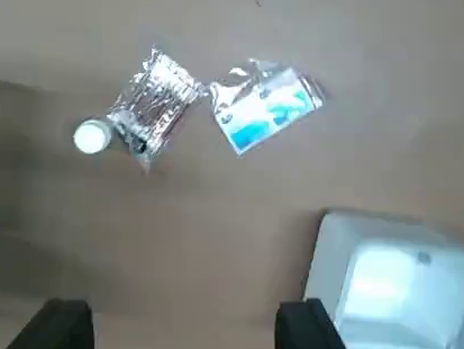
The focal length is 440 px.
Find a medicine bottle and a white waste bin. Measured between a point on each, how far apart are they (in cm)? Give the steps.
Medicine bottle: at (92, 136), depth ≈ 43.0 cm
White waste bin: at (401, 293), depth ≈ 53.8 cm
Offset across the image ≈ 39.9 cm
Depth offset = 53.8 - 43.0 = 10.8 cm
Straight-line distance = √(offset across the image² + depth offset²) = √(39.9² + 10.8²) = 41.3 cm
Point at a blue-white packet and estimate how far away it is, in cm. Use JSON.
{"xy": [261, 107], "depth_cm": 49.0}
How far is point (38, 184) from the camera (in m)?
0.497
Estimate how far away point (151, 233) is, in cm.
51.5
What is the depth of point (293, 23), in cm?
47.2
